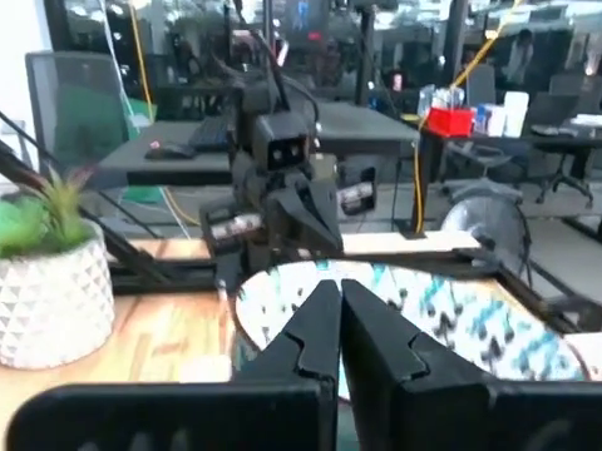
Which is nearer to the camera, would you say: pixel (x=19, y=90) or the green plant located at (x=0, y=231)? The green plant located at (x=0, y=231).
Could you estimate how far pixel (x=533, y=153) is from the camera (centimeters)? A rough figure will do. 363 centimeters.
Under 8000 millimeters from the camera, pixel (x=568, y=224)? Yes.
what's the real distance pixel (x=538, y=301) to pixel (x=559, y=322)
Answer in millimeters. 45 millimeters.
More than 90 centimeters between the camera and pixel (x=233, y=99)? No.
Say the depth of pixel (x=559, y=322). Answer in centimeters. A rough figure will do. 50 centimeters.
